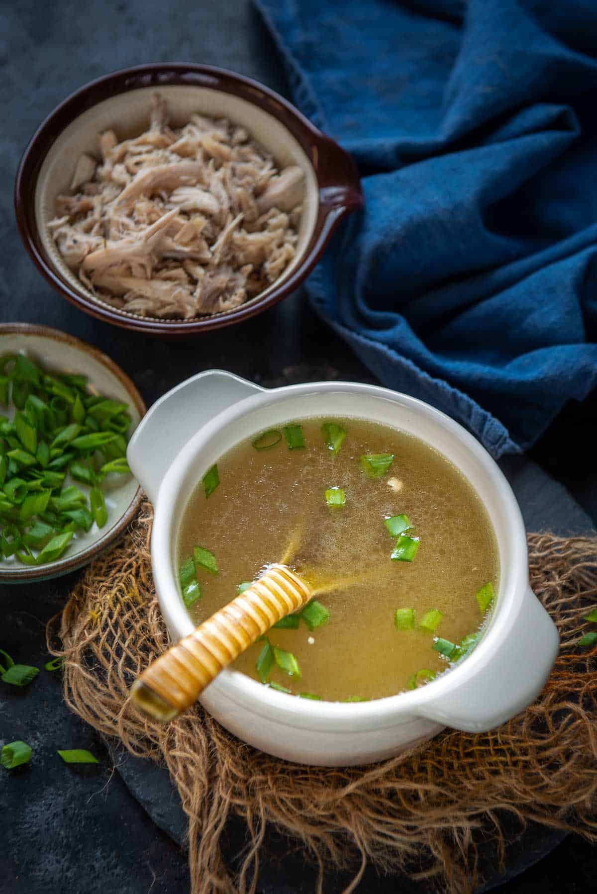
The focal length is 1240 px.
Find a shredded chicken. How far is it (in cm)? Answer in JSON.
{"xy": [179, 217], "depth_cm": 56.5}
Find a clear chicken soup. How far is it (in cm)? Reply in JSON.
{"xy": [347, 553], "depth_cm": 45.6}
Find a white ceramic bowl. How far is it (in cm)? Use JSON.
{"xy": [371, 721], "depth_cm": 41.0}
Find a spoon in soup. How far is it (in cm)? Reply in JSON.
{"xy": [218, 644], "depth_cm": 39.5}
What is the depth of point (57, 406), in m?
0.563
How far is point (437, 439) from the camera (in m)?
0.470
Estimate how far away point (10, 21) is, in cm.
64.4
